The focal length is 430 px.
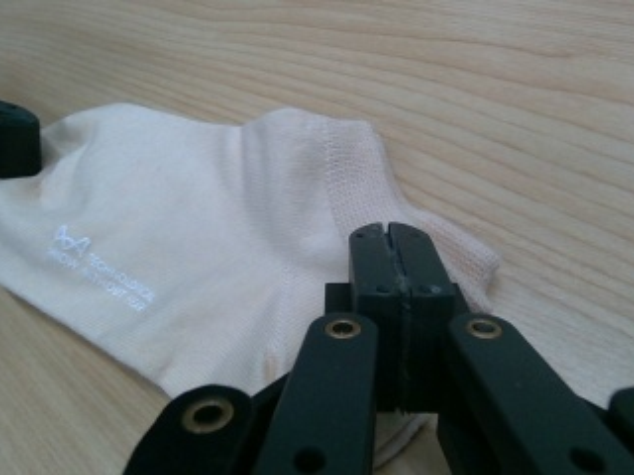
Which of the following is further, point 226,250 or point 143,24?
point 143,24

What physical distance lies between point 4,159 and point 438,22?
0.552 feet

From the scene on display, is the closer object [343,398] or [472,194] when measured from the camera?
[343,398]

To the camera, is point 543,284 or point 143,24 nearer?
point 543,284

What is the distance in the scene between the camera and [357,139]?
0.375 ft

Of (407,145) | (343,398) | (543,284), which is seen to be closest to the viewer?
(343,398)

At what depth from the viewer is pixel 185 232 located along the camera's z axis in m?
0.125

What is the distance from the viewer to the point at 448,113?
0.452 feet

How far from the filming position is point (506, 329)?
0.068m

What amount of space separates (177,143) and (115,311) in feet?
0.214

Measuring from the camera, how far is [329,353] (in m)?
0.064

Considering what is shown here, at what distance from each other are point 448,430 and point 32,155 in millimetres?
172

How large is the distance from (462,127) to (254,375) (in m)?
0.096

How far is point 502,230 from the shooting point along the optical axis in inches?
4.39

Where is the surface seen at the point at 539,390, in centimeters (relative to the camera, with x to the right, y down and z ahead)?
(2.9, 2.0, 5.4)

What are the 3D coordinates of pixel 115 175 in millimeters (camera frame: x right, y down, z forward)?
(-68, -21, 151)

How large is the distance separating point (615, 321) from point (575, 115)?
0.210ft

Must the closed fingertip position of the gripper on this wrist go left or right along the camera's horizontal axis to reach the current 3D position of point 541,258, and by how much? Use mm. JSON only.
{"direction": "right", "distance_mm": 39}

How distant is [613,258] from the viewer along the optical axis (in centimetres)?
9.8

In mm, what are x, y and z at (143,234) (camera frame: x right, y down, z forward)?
(-50, -1, 129)

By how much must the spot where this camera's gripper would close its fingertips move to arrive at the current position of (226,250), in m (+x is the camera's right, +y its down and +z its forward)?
(-0.041, -0.003, 0.004)

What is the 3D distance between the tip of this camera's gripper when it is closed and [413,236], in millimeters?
22

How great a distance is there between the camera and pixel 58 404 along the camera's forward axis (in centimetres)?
12.8

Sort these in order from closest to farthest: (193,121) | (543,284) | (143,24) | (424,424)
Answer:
1. (424,424)
2. (543,284)
3. (193,121)
4. (143,24)

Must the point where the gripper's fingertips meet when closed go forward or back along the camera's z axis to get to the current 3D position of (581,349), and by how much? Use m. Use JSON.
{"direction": "back", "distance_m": 0.020}

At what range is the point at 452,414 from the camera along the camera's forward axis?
6.9cm

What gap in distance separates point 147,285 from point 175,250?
12mm
